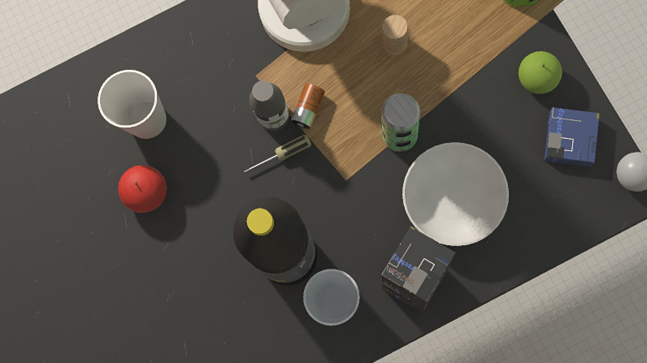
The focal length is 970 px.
> What's the depth of the bowl at (455, 193) in this frame (cm)?
144
> Of the spot at pixel (642, 244) and the box at (571, 136), which one is farther from the camera?
spot at pixel (642, 244)
> What's the extra depth of the spot at pixel (104, 29) beyond the bottle at (269, 105) (cm)?
114
> How far back is the spot at pixel (433, 177) relative to the spot at pixel (248, 259), as seen by the camera (cm)?
24
> Camera-to-spot at pixel (608, 92) range (cm)?
239
> Range to the spot at pixel (301, 333) (cm)?
141
